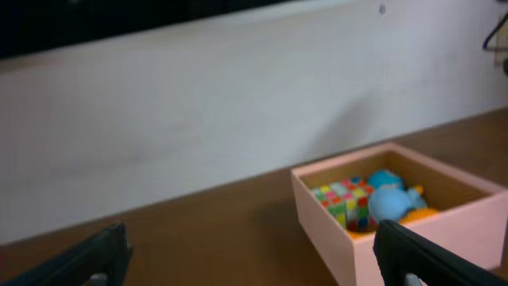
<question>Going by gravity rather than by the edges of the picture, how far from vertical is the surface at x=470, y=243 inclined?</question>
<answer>1 degree</answer>
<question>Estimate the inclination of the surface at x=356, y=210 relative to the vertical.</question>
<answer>2 degrees</answer>
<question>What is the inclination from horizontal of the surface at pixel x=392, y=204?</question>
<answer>47 degrees</answer>
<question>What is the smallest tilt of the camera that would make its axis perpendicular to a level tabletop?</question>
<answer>71 degrees</answer>
